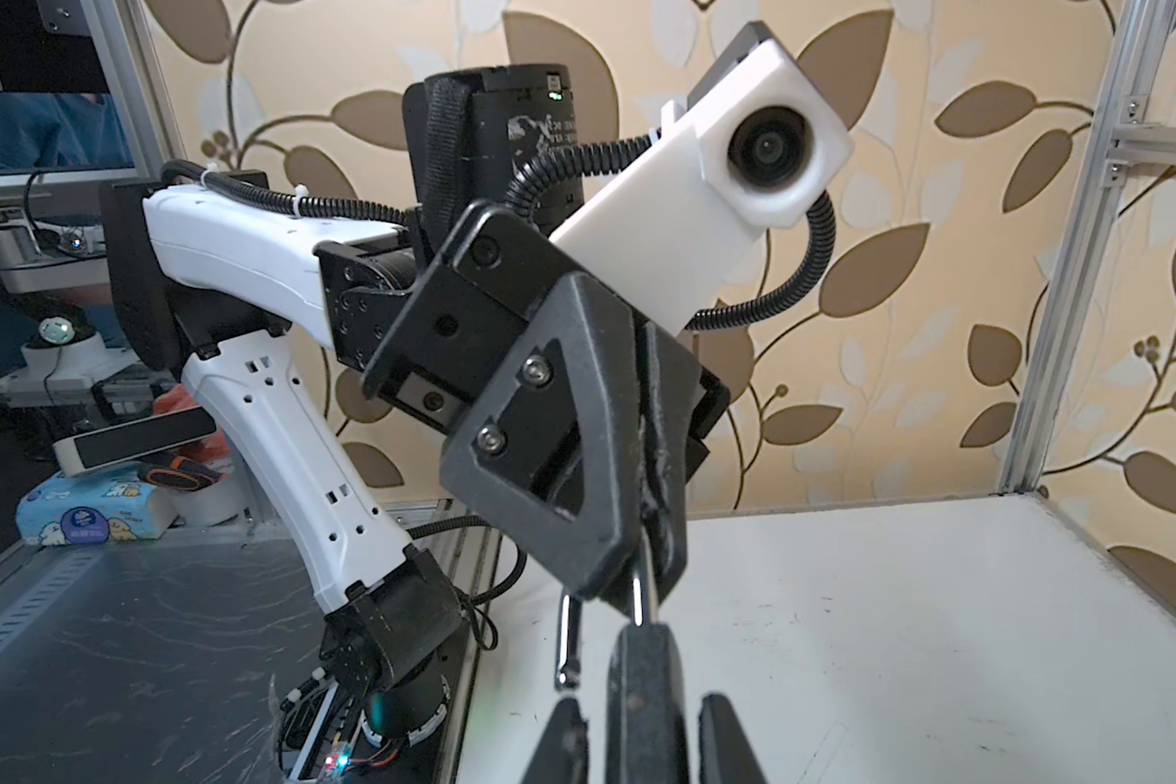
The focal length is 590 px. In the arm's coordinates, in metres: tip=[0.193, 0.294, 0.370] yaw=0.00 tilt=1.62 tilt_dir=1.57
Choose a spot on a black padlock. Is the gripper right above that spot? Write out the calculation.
Black padlock: at (642, 757)
Where the gripper would land: (638, 730)
Gap right in the image ≈ 0.000 m
Gap up in the image ≈ -0.015 m
Image right, in the arm's axes = (cos(yaw), sin(yaw)) = (cos(0.00), sin(0.00)) = (1.000, 0.000)
Image up, in the arm's axes = (-sin(yaw), cos(yaw)) = (0.000, 1.000)
Move = gap right × image right + gap up × image up = 0.000 × (1.000, 0.000) + (-0.015) × (0.000, 1.000) = (0.000, -0.015) m
Target = tip + move = (0.193, 0.294) + (0.000, -0.015) = (0.193, 0.279) m
Length of the move = √(0.000² + (-0.015)²) = 0.015 m
Lined up (within 0.02 m)? 0.015 < 0.02, so yes
